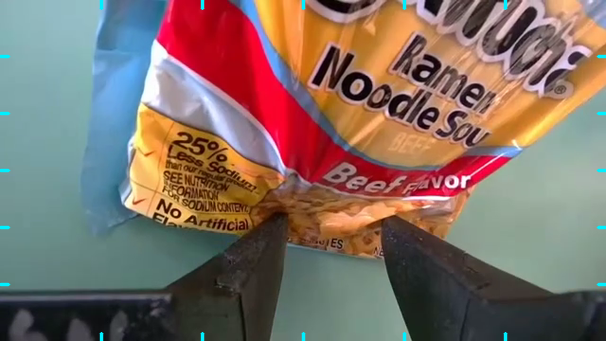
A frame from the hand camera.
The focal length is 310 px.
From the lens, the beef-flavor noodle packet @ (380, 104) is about 0.066 metres away.
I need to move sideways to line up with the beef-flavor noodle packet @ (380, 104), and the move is 0.006 metres right.
